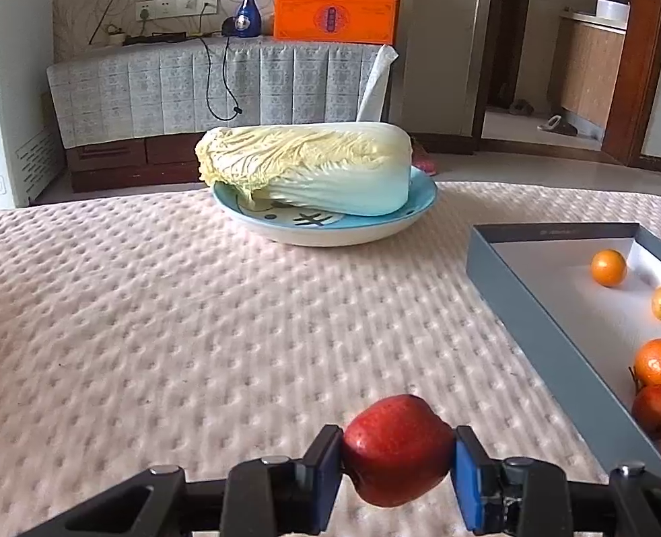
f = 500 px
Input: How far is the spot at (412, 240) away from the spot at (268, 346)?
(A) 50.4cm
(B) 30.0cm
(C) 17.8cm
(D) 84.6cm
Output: (C) 17.8cm
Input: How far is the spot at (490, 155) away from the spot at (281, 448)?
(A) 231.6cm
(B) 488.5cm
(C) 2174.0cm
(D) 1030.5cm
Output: (A) 231.6cm
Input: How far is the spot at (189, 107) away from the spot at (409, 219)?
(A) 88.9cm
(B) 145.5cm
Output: (B) 145.5cm
